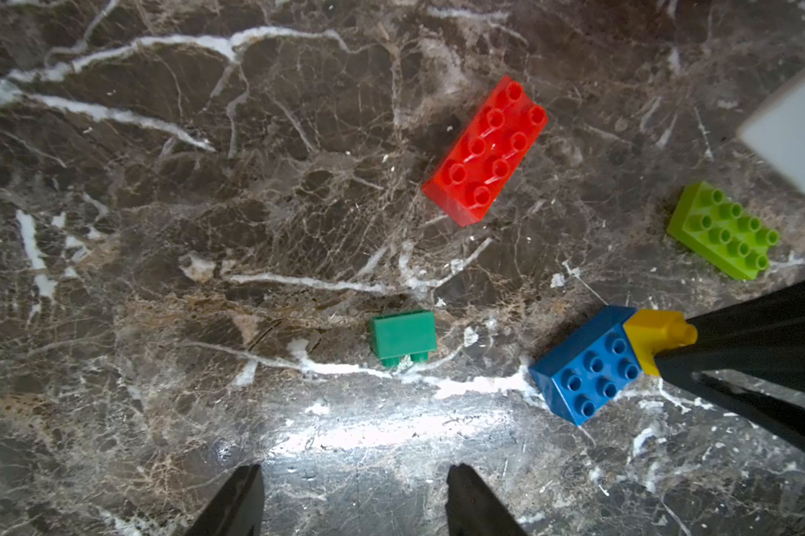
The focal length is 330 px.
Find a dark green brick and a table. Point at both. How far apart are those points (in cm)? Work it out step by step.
Dark green brick: pixel (400, 333), depth ≈ 16.7 cm
Table: pixel (90, 254), depth ≈ 15.6 cm
Difference across the image ≈ 15.3 cm
Depth difference = 16.7 - 15.6 = 1.1 cm
Straight-line distance = sqrt(difference across the image^2 + depth difference^2) = sqrt(15.3^2 + 1.1^2) = 15.3 cm
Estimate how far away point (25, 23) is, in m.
0.148
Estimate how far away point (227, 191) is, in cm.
16.5
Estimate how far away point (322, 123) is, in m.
0.171
